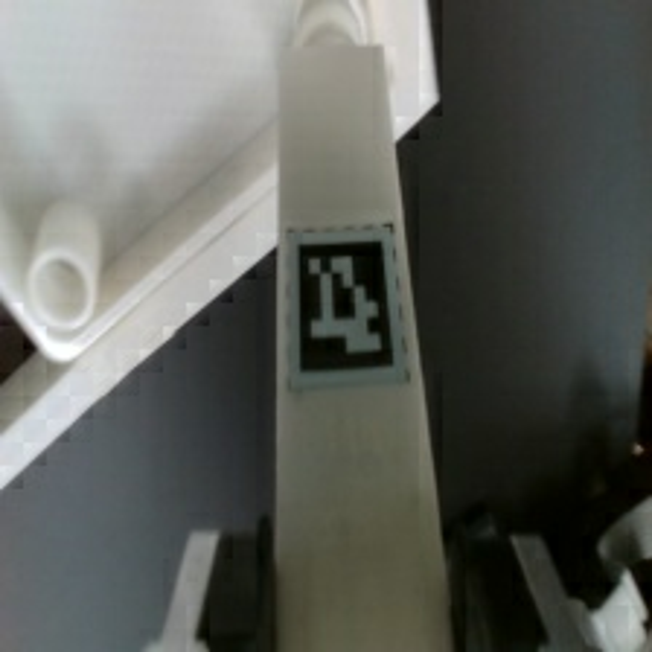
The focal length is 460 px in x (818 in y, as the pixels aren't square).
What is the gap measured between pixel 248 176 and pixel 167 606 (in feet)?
0.997

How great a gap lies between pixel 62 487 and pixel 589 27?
0.418m

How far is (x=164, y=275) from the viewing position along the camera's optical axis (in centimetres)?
26.3

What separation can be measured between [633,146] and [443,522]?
0.917 ft

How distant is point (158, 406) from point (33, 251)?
0.355 ft

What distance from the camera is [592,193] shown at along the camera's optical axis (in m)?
0.359

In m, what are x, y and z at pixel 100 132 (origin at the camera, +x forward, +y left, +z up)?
(0.251, 0.125, 0.058)

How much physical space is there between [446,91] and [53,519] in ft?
1.139

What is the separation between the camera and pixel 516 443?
48.1 cm

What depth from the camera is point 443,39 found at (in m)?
0.279

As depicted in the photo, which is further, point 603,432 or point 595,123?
point 603,432

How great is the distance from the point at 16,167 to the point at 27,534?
0.651ft

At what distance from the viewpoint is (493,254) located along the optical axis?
1.187 feet

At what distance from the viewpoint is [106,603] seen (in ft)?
1.402

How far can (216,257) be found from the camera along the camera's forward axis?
267 mm

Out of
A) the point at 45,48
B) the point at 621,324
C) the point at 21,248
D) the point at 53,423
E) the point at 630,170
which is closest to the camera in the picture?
the point at 45,48

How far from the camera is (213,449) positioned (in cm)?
37.8

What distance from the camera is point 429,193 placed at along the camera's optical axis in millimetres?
323

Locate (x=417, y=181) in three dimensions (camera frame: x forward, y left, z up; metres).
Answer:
(0.317, -0.060, 0.054)

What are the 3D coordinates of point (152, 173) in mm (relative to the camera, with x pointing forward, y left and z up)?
(266, 103, 48)

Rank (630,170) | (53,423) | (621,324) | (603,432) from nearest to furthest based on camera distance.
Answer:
(53,423) < (630,170) < (621,324) < (603,432)

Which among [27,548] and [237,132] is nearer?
[237,132]

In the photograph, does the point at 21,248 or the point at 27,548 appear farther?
the point at 27,548
